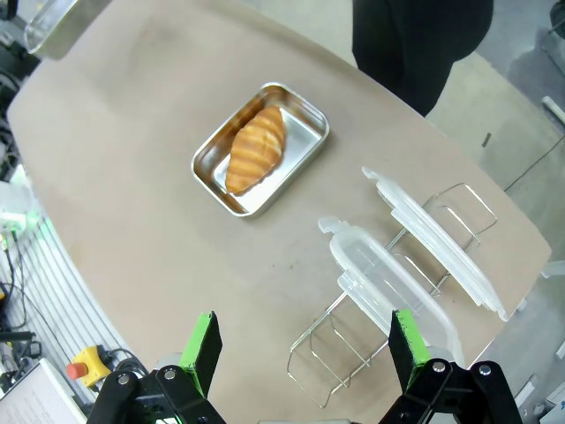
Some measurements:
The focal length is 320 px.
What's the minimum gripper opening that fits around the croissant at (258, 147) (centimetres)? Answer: 7.3
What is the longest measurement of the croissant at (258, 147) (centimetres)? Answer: 11.5
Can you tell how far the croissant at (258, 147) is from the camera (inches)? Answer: 17.3
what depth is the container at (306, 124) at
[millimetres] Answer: 472
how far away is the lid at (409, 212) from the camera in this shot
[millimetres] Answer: 281
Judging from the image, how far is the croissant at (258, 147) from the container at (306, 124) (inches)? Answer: 3.5
